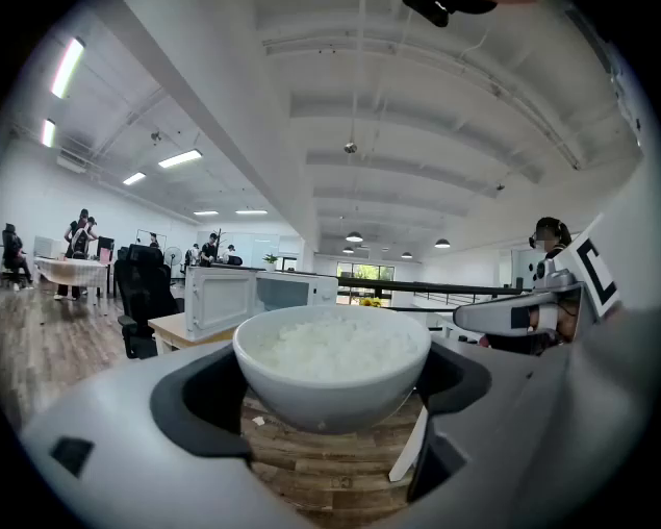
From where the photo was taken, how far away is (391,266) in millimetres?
6433

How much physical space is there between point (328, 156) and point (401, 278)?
5.415 m

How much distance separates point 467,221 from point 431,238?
63.33 inches

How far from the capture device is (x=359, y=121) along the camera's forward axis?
212.4 centimetres

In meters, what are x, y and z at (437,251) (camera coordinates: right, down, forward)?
(4.461, -0.546, 5.792)

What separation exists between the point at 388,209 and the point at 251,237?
4.865 metres

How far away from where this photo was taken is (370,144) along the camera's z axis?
267.6 cm

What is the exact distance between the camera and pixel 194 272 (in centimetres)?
40.4

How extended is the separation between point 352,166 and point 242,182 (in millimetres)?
2953

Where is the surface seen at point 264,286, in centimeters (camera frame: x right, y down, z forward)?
(-40.6, 13.9, 92.4)

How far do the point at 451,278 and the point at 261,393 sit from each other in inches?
267.00

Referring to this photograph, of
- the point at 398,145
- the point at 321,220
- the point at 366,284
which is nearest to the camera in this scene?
the point at 366,284

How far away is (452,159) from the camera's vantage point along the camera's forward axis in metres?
2.605

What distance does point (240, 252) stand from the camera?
5.137 meters

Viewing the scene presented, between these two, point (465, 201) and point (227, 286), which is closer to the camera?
point (227, 286)

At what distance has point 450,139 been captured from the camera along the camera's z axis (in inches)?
81.39

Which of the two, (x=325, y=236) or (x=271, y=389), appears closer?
(x=271, y=389)

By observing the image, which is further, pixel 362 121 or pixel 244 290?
pixel 362 121

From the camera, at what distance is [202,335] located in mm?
428

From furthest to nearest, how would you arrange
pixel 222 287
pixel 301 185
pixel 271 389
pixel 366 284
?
pixel 301 185 > pixel 366 284 > pixel 222 287 > pixel 271 389

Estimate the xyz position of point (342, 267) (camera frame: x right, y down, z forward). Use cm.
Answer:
(53.4, 11.3, 667.3)

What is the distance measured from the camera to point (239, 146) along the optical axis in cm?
124.6

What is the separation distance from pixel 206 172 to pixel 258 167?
2858mm
